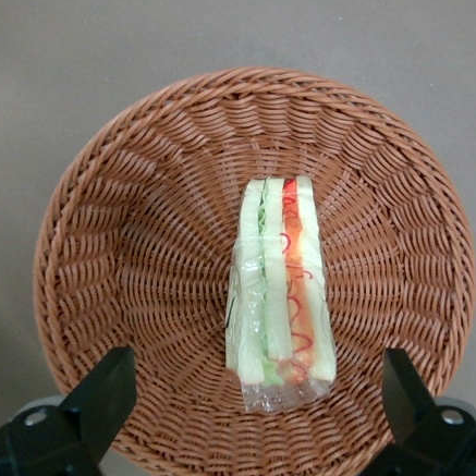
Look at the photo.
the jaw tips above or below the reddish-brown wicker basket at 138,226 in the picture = below
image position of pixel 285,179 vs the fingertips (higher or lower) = higher
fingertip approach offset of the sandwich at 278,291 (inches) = 2.9
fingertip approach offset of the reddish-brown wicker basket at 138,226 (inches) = 6.2
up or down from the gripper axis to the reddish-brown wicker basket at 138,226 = up
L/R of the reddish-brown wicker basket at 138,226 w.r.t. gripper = left
